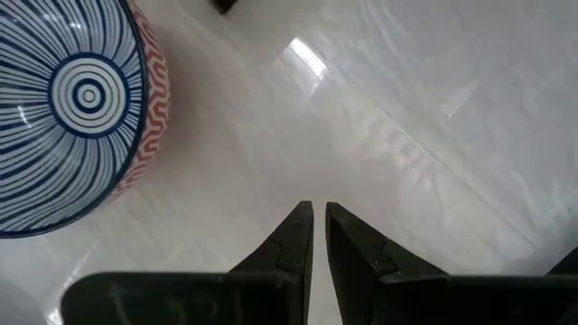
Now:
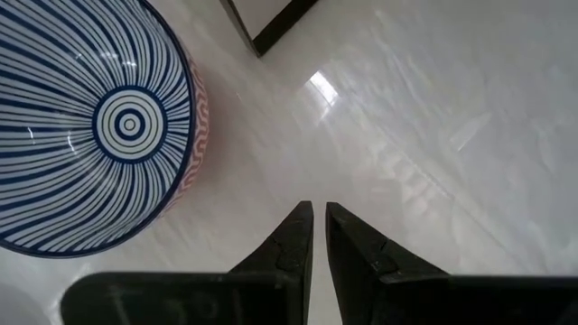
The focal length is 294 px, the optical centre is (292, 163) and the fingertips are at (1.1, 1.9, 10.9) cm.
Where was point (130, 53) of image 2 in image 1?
[79, 16]
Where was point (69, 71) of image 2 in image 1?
[10, 38]
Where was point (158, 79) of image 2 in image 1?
[114, 44]
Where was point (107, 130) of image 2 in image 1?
[65, 103]
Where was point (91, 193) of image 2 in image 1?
[55, 171]
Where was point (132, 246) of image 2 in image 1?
[101, 221]
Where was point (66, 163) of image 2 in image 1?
[23, 142]
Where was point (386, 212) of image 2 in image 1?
[380, 182]
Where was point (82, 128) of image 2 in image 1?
[36, 103]
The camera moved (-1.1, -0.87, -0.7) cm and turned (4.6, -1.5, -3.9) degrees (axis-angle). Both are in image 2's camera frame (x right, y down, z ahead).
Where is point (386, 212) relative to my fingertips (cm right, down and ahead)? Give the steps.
Match in image 1: (380, 182)
Lens distortion: small
With the camera's turn undone = (380, 182) rotated by (-4.6, 1.5, 3.9) degrees = (387, 212)
Disparity in x = 387 - 386 = 1 px, too small to triangulate
Estimated depth ≈ 17.6 cm
Right of the camera = (x - centre x) · depth / focal length = (386 - 292) · 17.6 / 294 = 5.6 cm
Down from the camera = (y - centre y) · depth / focal length = (212 - 163) · 17.6 / 294 = 2.9 cm
Offset = (right, down, depth) - fingertips = (5.6, 2.9, 17.6) - (1.1, 1.9, 10.9) = (4.5, 1.0, 6.7) cm
Would the fingertips close on that exact spot? no
